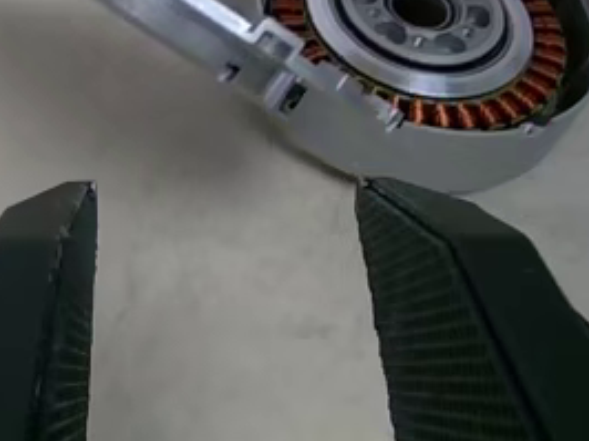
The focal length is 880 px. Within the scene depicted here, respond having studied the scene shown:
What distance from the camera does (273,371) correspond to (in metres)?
0.183

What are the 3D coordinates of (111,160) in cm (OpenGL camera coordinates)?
(-4.1, 1.4, -19.5)

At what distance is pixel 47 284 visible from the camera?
73 mm

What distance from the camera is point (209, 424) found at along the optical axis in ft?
0.572

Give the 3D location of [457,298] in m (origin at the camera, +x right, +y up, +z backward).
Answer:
(0.013, -0.006, -0.079)

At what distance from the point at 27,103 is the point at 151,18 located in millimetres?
61

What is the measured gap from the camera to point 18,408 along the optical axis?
6.2 centimetres

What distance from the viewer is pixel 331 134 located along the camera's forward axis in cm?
19.1

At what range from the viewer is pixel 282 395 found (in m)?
0.181

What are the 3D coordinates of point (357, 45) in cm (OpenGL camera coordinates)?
(1.5, 4.2, -21.2)

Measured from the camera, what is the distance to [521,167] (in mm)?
215

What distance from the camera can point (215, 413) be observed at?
176 mm

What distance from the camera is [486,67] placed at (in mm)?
215

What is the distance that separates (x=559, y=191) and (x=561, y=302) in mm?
156

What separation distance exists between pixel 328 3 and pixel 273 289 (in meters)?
0.074

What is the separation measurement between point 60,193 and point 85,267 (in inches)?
0.43
